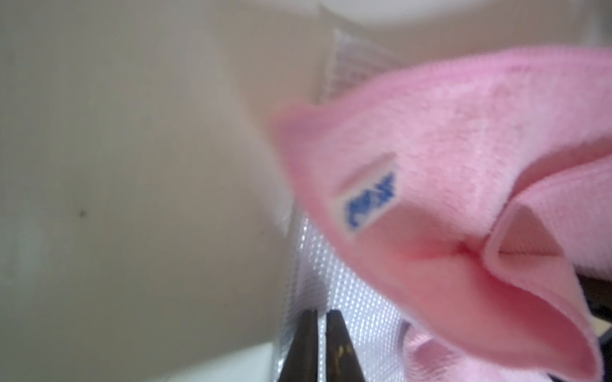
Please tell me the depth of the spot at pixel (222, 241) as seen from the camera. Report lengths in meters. 0.068 meters.
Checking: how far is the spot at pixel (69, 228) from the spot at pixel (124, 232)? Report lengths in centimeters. 0.8 centimeters.
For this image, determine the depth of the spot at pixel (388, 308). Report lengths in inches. 4.5 inches.
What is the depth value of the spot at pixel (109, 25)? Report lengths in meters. 0.043 meters.
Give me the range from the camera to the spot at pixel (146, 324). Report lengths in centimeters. 6.6 centimeters.
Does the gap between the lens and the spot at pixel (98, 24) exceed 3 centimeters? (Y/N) Y.
